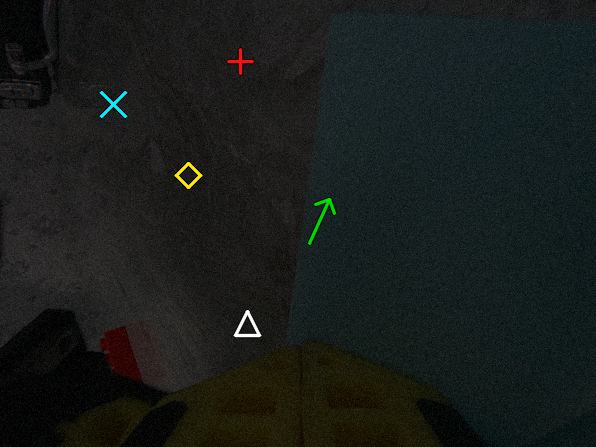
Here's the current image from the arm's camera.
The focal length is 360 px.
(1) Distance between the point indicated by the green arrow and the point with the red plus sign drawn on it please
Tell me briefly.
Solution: Estimated: 48 mm.
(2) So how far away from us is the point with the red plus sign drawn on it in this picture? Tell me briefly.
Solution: 98 mm.
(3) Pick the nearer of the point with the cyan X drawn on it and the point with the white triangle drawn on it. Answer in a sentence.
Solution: The point with the white triangle drawn on it is nearer.
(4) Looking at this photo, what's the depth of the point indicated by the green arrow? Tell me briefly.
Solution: Close to 79 mm.
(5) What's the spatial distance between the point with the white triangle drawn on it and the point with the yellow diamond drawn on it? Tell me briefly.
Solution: About 62 mm apart.
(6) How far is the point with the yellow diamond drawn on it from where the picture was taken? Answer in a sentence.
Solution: Its depth is about 144 mm.
